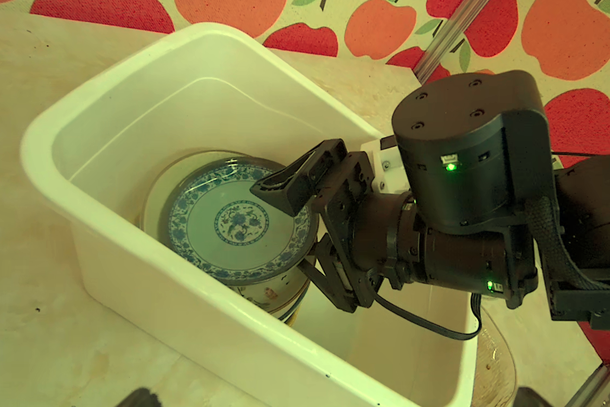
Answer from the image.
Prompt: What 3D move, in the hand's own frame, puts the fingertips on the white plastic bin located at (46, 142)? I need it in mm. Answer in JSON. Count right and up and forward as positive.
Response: {"right_mm": -162, "up_mm": 19, "forward_mm": 140}

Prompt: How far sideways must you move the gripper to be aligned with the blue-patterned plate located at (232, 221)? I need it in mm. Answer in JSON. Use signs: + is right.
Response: {"right_mm": -103}

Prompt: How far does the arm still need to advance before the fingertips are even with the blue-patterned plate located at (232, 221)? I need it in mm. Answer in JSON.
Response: {"answer_mm": 273}

